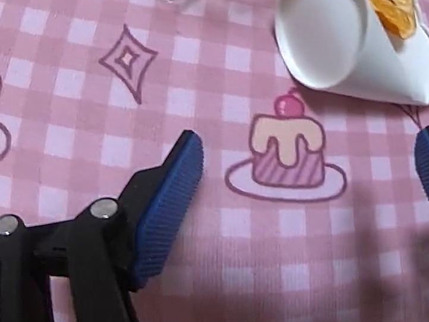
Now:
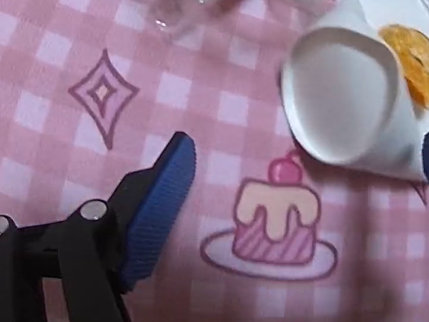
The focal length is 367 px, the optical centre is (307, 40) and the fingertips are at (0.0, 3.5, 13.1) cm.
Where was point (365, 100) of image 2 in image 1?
[344, 30]
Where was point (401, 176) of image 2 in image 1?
[391, 100]
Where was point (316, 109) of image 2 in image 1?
[305, 46]
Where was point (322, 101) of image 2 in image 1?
[309, 39]
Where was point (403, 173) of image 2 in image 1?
[392, 97]
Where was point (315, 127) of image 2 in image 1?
[306, 61]
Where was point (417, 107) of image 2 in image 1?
[393, 37]
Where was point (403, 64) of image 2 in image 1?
[375, 2]
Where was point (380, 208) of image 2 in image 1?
[378, 132]
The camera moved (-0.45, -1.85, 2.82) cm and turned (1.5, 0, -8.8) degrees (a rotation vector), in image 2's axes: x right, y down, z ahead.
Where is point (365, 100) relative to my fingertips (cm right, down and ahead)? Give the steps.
Same point in image 1: (344, 30)
Lens distortion: small
Without the rotation = (344, 30) rotated by (-1.5, 0, 8.8) degrees = (344, 45)
Parallax in y = 45 - 100 = -55 px
Pixels from centre = 45 - 40 = 5 px
Depth = (focal length * move down - pixels from centre * move ahead) / parallax = (367 * (-1.85) - 5 * 2.82) / (-55) = (-678.95 - 14.1) / (-55) = -693.05 / (-55) = 12.6 cm
Right of the camera = (x - centre x) * depth / focal length = (365 - 307) * 12.6 / 367 = 2.0 cm
Down from the camera = (y - centre y) * depth / focal length = (100 - 40) * 12.6 / 367 = 2.1 cm
From the fingertips = (right, down, depth) - fingertips = (2.0, 2.1, 12.6) - (0.0, 3.5, 13.1) = (2.0, -1.4, -0.5) cm
Between the fingers? maybe
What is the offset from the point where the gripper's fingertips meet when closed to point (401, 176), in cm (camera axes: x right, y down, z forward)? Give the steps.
Same point in image 1: (391, 100)
Lens distortion: too large to triangulate
Estimated depth ~ 14.6 cm
Right of the camera ~ 4.0 cm
Down from the camera ~ 5.8 cm
From the fingertips = (right, down, depth) - fingertips = (4.0, 5.8, 14.6) - (0.0, 3.5, 13.1) = (4.0, 2.3, 1.5) cm
Between the fingers? no
